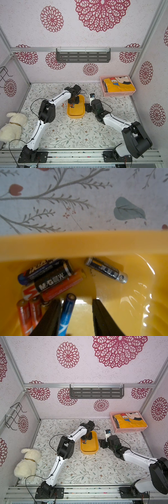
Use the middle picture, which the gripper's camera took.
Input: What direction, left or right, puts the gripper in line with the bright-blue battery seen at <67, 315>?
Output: Should be left.
